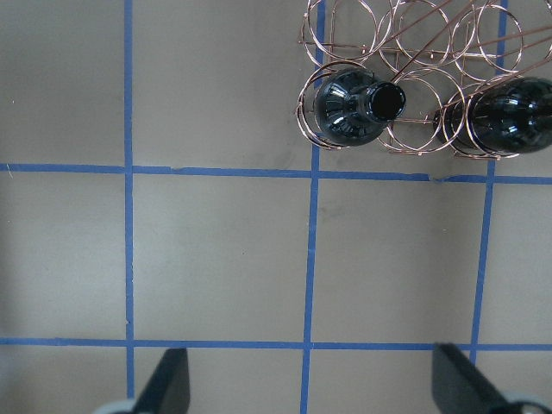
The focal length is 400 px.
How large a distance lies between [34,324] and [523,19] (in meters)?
0.77

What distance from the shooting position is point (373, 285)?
54.8 cm

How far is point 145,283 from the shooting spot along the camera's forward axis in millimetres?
540

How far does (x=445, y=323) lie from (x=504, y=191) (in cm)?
19.9

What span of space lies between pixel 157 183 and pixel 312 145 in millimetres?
210

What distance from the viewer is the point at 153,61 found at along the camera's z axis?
1.654 feet

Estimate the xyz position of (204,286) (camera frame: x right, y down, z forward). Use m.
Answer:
(-0.104, 0.112, 0.542)

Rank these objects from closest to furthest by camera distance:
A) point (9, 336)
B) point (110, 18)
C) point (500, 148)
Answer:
1. point (500, 148)
2. point (110, 18)
3. point (9, 336)

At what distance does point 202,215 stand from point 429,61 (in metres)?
0.36

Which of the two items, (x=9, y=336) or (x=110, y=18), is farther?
(x=9, y=336)

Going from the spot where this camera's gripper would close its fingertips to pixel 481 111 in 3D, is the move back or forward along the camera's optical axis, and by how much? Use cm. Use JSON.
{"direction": "forward", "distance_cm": 23.9}

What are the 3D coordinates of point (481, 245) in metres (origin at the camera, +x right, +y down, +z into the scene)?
(0.275, 0.056, 0.546)

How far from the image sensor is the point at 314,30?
0.51 metres

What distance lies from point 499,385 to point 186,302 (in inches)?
18.22

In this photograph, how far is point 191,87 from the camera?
1.671ft

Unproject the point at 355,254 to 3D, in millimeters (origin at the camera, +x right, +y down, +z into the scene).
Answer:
(102, 69, 542)

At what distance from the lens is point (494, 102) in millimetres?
384

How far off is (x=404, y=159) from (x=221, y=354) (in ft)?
1.20

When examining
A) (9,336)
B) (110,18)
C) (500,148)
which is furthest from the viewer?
(9,336)

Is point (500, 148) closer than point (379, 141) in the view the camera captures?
Yes

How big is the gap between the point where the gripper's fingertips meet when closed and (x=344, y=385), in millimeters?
457

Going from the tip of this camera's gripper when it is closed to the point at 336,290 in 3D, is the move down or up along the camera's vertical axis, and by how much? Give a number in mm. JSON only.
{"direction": "down", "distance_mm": 58}

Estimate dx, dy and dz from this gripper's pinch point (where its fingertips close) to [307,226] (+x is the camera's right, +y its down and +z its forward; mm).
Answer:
(25, -31, 376)

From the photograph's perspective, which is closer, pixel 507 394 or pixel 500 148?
pixel 500 148

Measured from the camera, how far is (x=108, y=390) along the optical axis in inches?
21.93

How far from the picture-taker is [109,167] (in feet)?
1.71

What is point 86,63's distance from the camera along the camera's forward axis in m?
0.50
